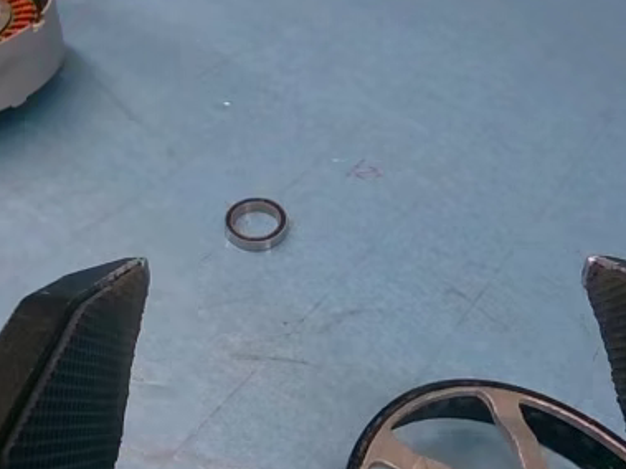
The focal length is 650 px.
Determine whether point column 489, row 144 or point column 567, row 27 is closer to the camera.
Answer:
Point column 489, row 144
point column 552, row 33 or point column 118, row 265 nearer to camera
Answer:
Point column 118, row 265
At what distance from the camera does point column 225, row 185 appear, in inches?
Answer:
9.8 inches
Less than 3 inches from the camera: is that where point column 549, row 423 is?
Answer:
No
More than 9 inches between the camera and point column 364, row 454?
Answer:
No
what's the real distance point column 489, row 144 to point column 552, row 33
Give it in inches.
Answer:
4.4 inches
